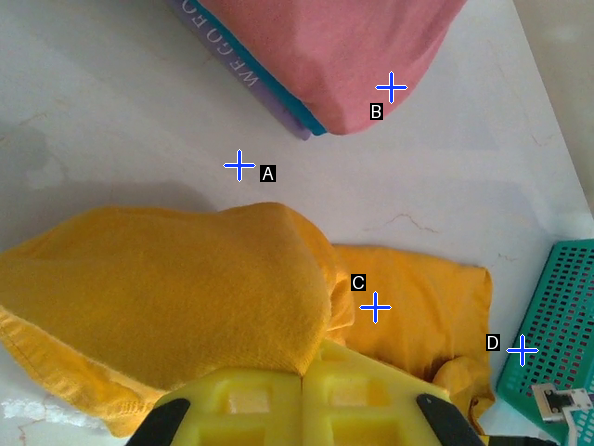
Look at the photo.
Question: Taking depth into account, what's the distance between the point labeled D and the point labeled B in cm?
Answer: 53.3

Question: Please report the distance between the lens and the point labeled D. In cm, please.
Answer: 55.0

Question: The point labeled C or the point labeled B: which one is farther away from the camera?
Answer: point labeled C

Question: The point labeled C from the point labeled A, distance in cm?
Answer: 17.9

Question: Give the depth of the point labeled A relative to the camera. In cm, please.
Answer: 23.5

